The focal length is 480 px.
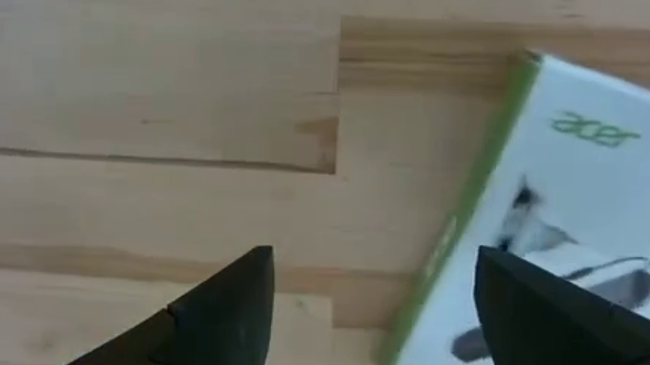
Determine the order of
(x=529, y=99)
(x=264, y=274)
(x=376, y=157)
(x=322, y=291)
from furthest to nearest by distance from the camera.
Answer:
1. (x=322, y=291)
2. (x=376, y=157)
3. (x=529, y=99)
4. (x=264, y=274)

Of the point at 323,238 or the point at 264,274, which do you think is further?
the point at 323,238

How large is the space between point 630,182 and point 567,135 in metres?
0.022

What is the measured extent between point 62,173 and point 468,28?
129 millimetres

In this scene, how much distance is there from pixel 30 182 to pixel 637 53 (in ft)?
0.596

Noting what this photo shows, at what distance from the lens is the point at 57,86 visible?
0.142 m

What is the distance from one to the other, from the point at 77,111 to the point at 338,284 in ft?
0.318

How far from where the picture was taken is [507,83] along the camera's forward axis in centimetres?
12.8

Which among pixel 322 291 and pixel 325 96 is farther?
pixel 322 291

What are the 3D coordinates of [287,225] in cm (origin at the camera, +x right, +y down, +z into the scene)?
(-1.2, 1.4, 15.4)

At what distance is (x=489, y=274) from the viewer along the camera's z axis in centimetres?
9.8

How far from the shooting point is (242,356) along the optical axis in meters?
0.079

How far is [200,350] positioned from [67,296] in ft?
0.456

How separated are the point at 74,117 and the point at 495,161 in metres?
0.122

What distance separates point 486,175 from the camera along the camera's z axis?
0.129 m

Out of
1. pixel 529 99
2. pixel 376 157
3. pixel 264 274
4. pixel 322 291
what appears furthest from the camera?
pixel 322 291

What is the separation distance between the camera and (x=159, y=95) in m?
0.140

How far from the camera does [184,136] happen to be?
0.474ft

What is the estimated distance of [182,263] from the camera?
0.165 m

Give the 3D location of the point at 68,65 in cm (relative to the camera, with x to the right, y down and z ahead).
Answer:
(-7.3, -3.3, 13.9)

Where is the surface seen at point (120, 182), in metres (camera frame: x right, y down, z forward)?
(-0.064, 0.000, 0.153)

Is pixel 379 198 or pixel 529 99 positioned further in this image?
pixel 379 198

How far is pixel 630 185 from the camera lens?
0.123 metres
